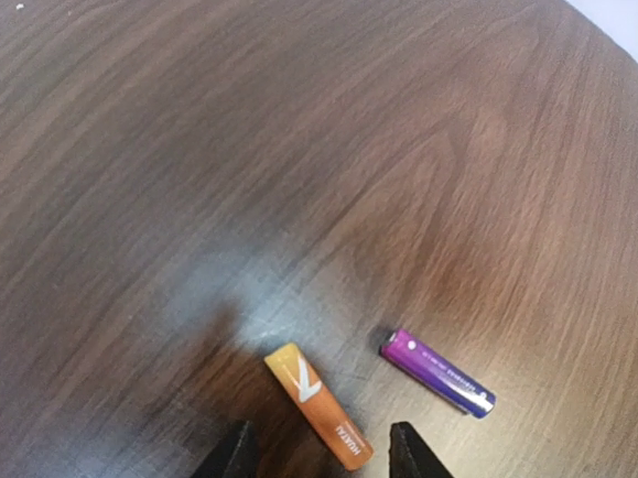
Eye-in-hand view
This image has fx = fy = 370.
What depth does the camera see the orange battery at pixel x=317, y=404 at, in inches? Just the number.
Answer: 3.9
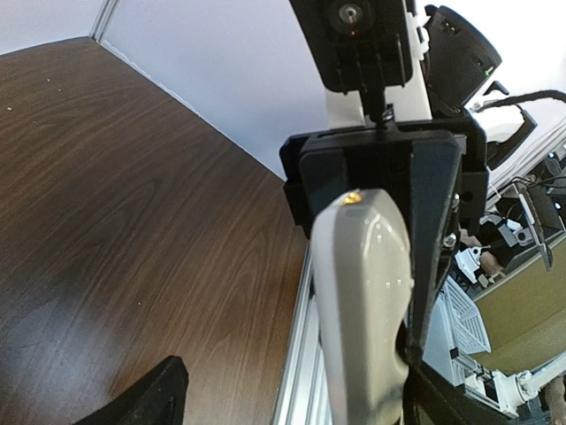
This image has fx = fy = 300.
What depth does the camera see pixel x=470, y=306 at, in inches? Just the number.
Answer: 41.4
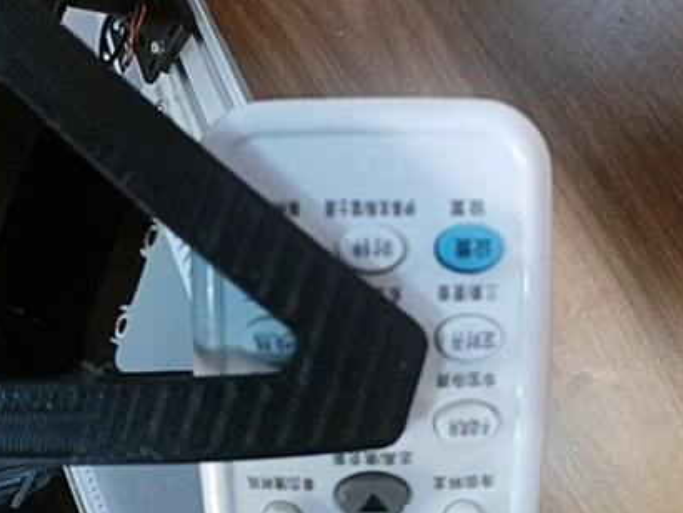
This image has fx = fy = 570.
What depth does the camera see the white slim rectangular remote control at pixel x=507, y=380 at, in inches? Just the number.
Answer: 2.8
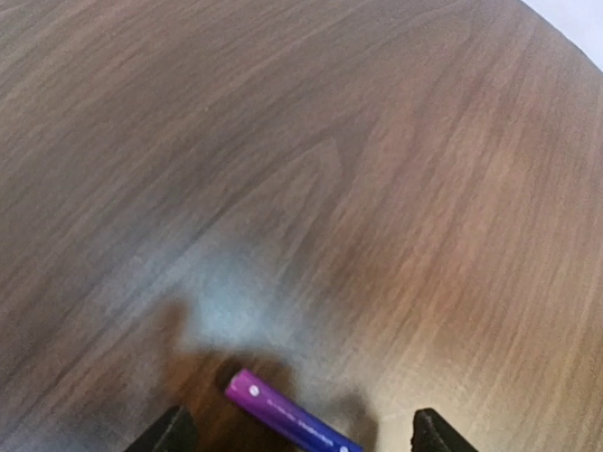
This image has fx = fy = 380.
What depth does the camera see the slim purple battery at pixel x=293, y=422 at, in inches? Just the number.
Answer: 3.7
